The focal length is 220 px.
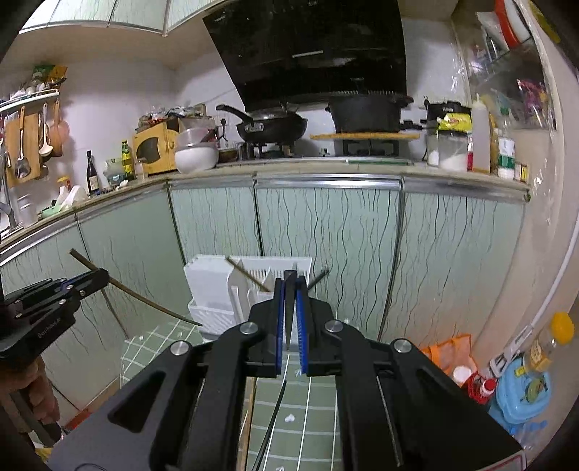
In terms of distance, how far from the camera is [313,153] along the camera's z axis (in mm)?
1158

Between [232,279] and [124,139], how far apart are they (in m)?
1.33

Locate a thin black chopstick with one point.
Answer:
(290, 301)

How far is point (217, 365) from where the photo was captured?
0.186 feet

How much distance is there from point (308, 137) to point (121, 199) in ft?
3.14

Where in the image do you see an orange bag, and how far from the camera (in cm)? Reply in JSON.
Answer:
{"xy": [449, 355], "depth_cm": 48.5}

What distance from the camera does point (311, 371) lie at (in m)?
0.06

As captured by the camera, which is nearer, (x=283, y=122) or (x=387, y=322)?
(x=387, y=322)

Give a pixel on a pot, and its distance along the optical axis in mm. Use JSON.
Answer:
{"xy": [366, 112], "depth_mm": 676}

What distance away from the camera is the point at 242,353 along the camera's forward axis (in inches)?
2.59

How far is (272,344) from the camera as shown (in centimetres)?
7.2

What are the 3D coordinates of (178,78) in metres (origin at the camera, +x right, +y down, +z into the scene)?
(-0.844, -1.196, 1.276)

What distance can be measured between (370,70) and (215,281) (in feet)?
3.42

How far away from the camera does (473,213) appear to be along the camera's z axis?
17.74 inches

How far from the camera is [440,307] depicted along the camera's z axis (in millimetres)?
573

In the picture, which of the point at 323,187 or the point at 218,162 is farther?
the point at 218,162

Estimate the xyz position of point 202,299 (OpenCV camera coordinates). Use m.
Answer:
(-0.167, 0.135, 0.406)

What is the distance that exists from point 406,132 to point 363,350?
84.1 cm

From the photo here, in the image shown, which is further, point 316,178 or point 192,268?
point 316,178

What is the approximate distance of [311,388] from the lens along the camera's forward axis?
0.32 m

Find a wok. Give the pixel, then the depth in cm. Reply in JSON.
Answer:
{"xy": [268, 125], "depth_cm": 80.6}
